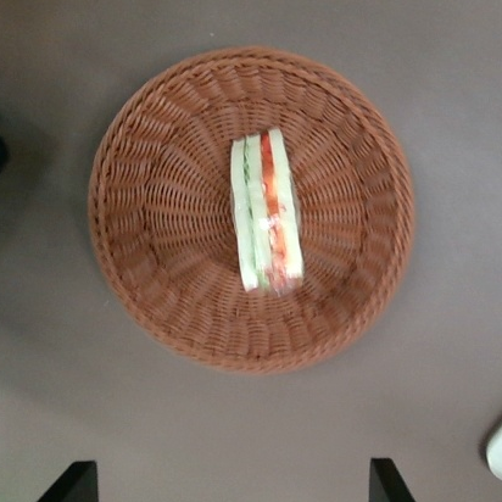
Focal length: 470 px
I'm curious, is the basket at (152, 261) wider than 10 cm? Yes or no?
Yes
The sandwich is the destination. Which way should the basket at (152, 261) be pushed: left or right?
right
